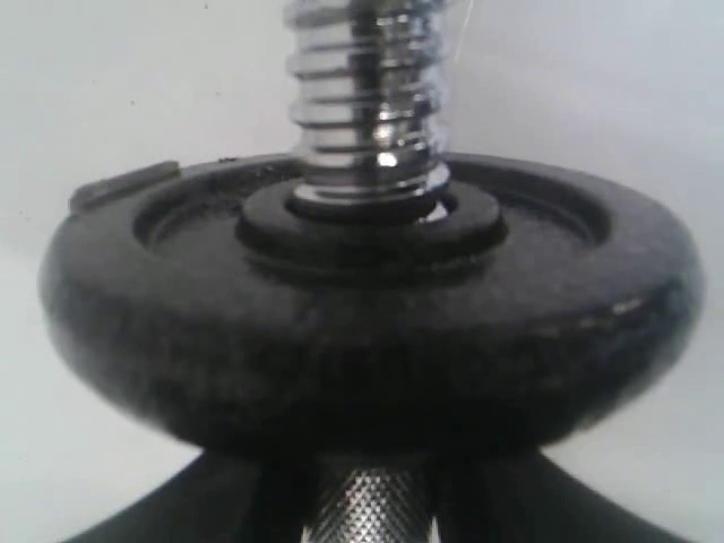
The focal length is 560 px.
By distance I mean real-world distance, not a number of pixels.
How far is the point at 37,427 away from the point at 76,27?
0.441 feet

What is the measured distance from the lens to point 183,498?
7.0cm

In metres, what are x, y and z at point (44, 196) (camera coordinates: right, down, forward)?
(-0.104, -0.017, 0.185)

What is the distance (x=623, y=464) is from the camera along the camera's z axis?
0.207m

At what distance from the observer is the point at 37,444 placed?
7.67 inches

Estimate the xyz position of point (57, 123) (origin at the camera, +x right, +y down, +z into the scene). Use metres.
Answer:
(-0.098, -0.040, 0.182)

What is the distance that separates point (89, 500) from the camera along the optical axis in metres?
0.197

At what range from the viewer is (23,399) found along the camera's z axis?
0.193 m

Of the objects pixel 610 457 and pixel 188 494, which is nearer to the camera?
pixel 188 494

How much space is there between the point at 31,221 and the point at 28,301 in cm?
2.8

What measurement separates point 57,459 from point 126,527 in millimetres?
158

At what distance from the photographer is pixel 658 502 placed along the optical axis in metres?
0.209

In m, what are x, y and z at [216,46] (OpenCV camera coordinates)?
(-0.046, -0.064, 0.179)

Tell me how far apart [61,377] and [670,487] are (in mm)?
223

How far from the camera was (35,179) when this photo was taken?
18.5 cm

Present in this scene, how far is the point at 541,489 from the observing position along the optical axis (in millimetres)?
71

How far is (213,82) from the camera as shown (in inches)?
7.13

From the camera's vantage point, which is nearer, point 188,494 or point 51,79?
point 188,494

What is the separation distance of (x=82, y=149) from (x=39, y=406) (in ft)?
0.292

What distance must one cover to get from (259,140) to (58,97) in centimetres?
6.6

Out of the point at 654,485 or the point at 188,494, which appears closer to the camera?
the point at 188,494
